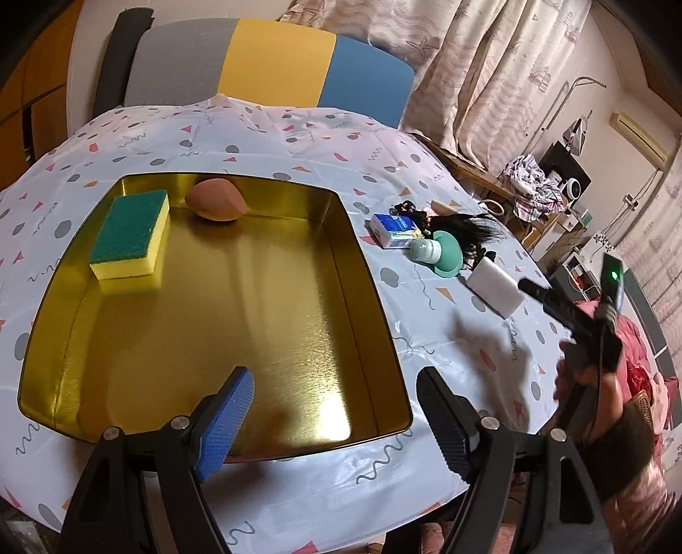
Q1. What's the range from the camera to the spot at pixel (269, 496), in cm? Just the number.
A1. 14.0

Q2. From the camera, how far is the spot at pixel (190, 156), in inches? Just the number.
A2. 14.3

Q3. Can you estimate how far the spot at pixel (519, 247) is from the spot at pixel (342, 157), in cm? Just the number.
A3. 57.7

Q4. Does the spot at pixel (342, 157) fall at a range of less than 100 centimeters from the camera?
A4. Yes.

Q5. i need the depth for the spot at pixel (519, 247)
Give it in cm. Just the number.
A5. 64.3

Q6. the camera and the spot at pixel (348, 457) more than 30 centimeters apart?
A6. No.

